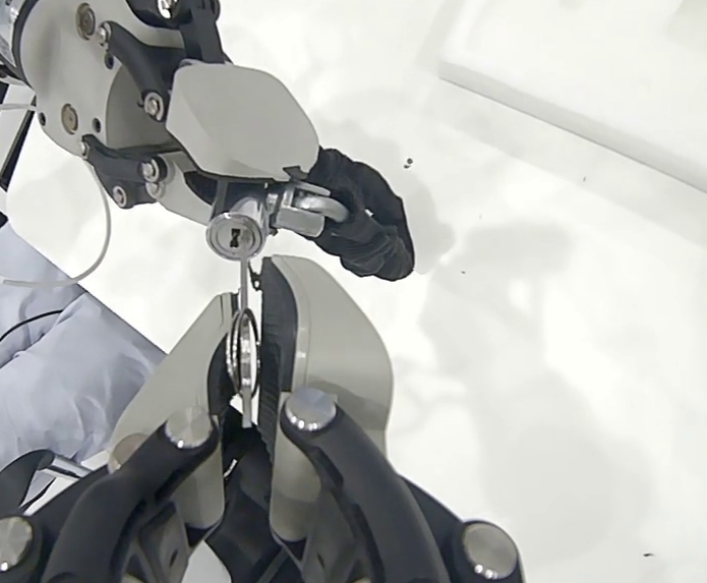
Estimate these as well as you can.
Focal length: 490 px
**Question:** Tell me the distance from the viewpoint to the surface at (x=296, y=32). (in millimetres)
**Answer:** Approx. 469 millimetres

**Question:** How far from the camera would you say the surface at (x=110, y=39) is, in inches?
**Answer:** Approx. 6.0 inches

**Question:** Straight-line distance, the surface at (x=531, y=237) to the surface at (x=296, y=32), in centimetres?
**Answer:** Approx. 29.3 centimetres

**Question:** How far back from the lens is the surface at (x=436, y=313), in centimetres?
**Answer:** Approx. 44.3 centimetres

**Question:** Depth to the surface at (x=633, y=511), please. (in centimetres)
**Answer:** Approx. 40.6 centimetres

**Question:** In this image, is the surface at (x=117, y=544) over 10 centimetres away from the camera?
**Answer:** No

